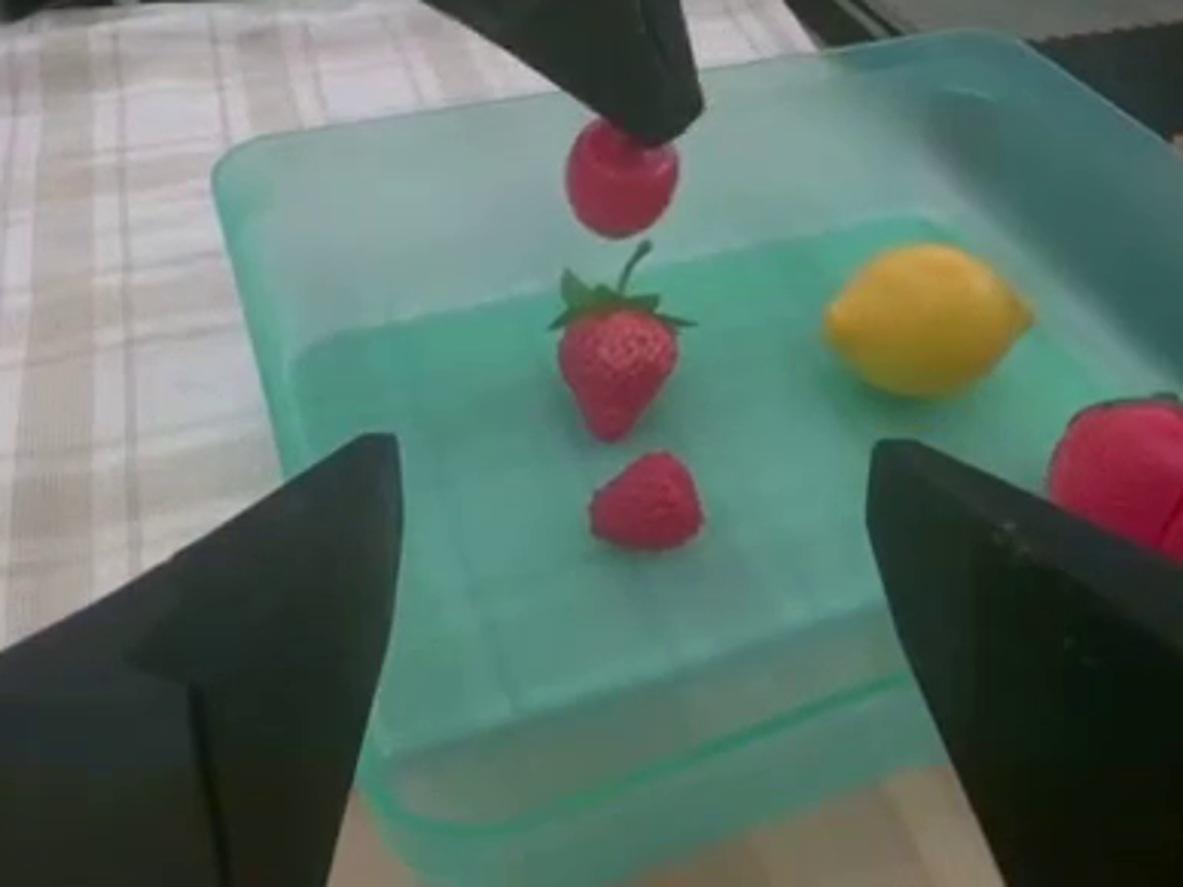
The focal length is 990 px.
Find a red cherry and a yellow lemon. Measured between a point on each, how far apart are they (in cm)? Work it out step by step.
Red cherry: at (620, 172), depth ≈ 19.9 cm
Yellow lemon: at (925, 318), depth ≈ 26.8 cm
Gap in the image plane ≈ 9.4 cm
Depth gap = 26.8 - 19.9 = 6.9 cm
Total distance = √(gap in the image plane² + depth gap²) = √(9.4² + 6.9²) = 11.7 cm
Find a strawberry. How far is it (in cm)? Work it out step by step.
Location: (644, 510)
Opposite edges: (592, 517), (696, 492)
Apparent size = √((696 - 592)² + (517 - 492)²) = 107 px
Actual size ≈ 2.6 cm
Depth = focal length · actual size / apparent size = 990 · 2.6 / 107 = 24.1 cm
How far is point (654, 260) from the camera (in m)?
0.334
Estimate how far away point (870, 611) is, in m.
0.243
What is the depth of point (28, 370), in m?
0.288
